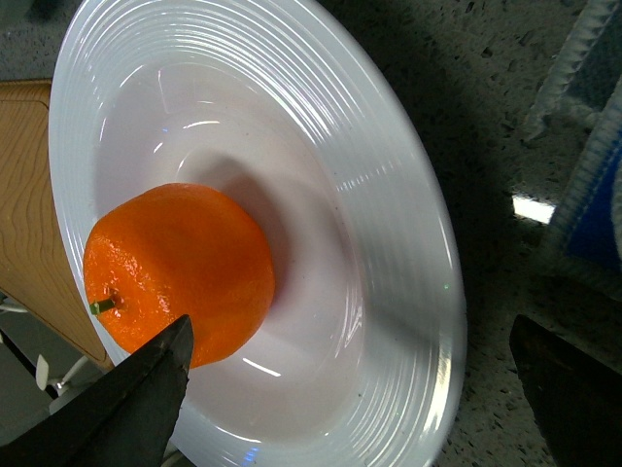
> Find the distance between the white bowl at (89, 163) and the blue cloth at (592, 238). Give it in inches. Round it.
That's roughly 8in.
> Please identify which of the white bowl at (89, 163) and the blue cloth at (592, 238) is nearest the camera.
The blue cloth.
